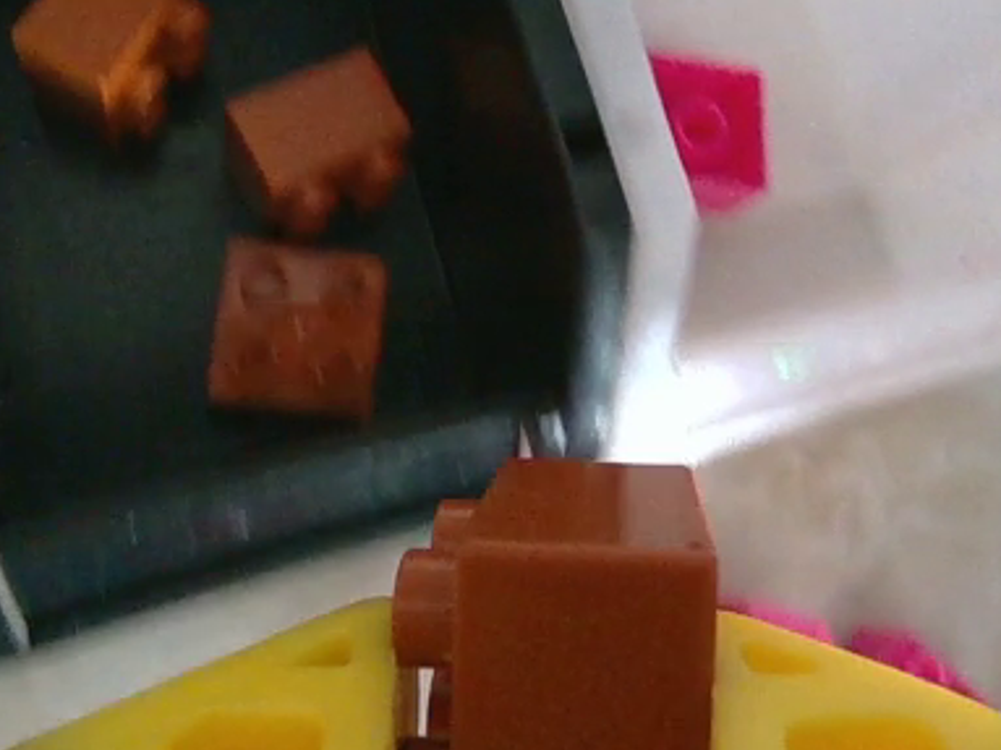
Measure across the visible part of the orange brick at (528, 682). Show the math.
Physical span ≈ 2.3 cm
Opposite edges: (398, 682), (712, 682)
Apparent span = 712 - 398 = 314 px
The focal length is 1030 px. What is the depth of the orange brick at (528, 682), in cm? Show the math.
Distance from the camera = focal length * physical span / apparent span = 1030 * 2.3 / 314 = 7.5 cm
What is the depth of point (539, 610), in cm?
7.3
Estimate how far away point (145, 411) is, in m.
0.208
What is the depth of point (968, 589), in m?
0.261
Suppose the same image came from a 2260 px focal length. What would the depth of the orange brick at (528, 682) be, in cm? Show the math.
Distance from the camera = focal length * physical span / apparent span = 2260 * 2.3 / 314 = 16.6 cm
